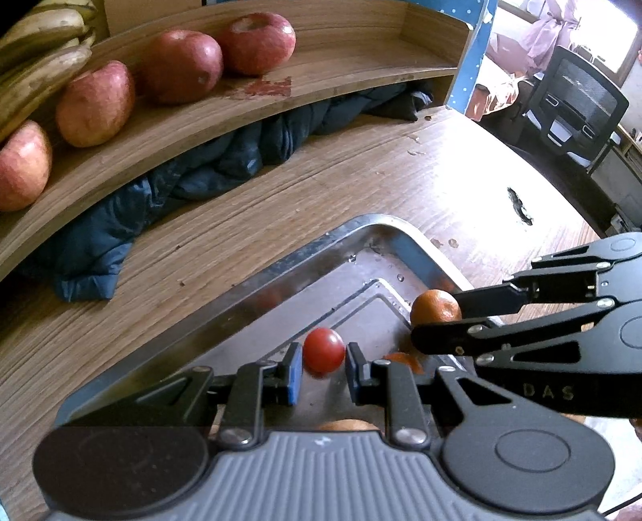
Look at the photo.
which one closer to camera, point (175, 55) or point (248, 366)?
Point (248, 366).
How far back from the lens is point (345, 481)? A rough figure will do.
5 cm.
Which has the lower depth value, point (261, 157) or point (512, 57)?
Point (261, 157).
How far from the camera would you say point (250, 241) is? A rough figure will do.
21 cm.
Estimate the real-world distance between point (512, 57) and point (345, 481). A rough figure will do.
251 cm.
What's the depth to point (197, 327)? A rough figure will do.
16 cm.
